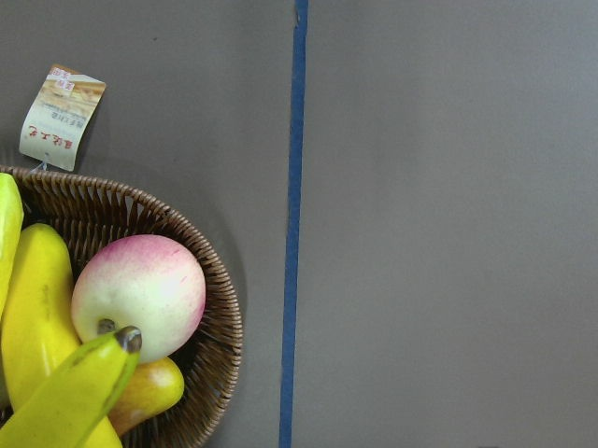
Judging by depth from the camera, is the banana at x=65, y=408 closer or farther than the paper tag?
Answer:
closer
Tell me whether the paper tag needs to go down or up in the image to reach the pink apple.
Answer:
down
Could you work out how the banana at x=65, y=408 must move to reach the pink apple at x=144, y=282, in terms of the camera's left/right, up/down and forward/back?
Answer:
right by 0.9 inches, then up by 2.2 inches, then forward by 1.8 inches
Give the horizontal direction the paper tag has to move in to be centred in the image.
Answer:
right
Considering the gripper fingers open to 3 inches, is the paper tag narrow enough to fit between them?
Answer:
yes
